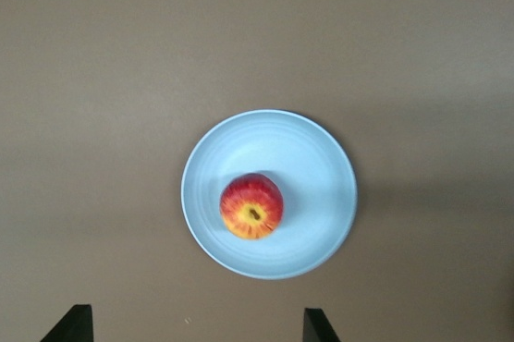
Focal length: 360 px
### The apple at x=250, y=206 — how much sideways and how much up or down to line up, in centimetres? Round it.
4 cm right and 3 cm up

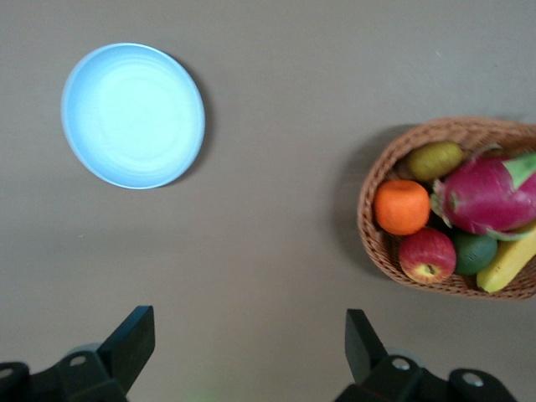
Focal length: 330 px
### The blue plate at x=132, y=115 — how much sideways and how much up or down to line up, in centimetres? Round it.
19 cm left and 16 cm up

